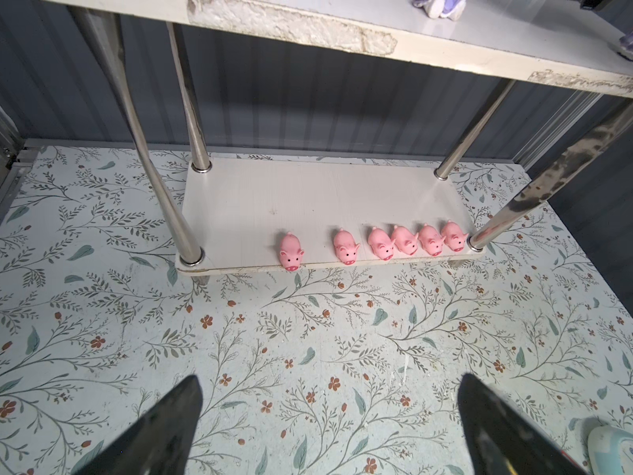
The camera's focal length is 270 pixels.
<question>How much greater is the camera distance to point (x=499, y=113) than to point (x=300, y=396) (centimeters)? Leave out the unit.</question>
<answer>28</answer>
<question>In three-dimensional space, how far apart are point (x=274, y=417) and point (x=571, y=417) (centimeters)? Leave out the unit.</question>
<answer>46</answer>
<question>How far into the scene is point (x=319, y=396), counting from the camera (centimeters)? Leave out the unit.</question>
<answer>36</answer>
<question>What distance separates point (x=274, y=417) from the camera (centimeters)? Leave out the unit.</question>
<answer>34</answer>
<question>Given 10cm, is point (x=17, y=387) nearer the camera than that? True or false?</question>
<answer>false</answer>
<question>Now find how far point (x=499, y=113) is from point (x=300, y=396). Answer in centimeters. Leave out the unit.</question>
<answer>73</answer>
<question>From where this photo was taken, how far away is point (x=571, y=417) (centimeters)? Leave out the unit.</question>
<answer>40</answer>
